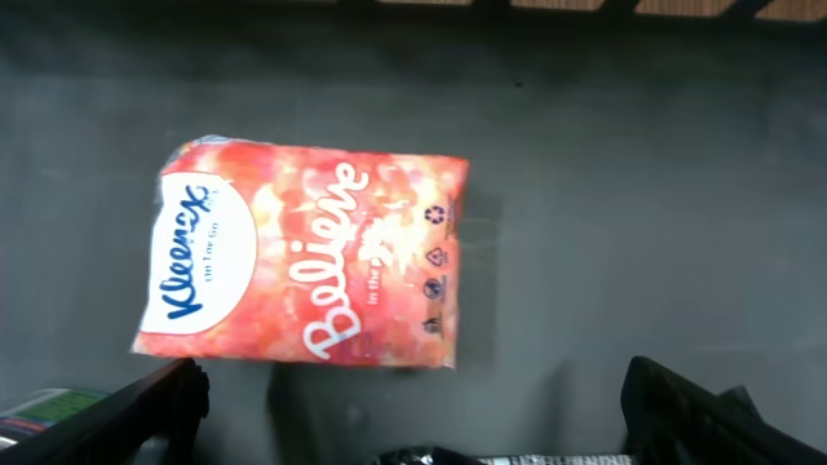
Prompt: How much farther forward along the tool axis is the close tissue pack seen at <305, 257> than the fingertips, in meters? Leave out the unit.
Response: 0.011

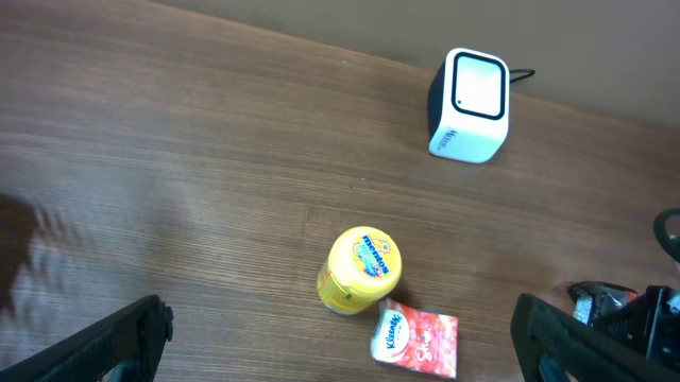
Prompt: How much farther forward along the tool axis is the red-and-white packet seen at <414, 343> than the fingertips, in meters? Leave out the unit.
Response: 0.141

